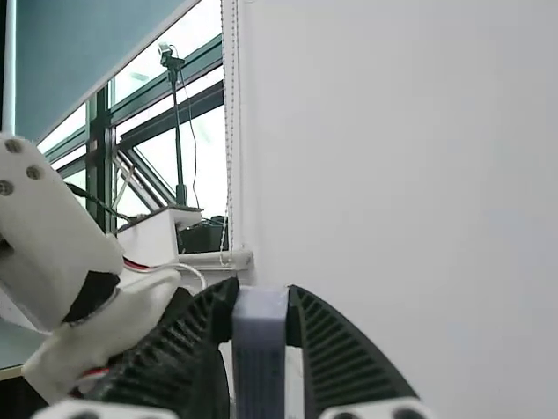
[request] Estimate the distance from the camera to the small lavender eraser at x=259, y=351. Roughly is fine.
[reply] Approximately 12 centimeters
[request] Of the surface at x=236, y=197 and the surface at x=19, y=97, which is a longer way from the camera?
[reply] The surface at x=19, y=97
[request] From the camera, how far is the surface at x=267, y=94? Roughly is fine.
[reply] Approximately 67 centimeters
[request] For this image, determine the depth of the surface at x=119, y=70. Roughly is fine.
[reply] Approximately 106 centimeters
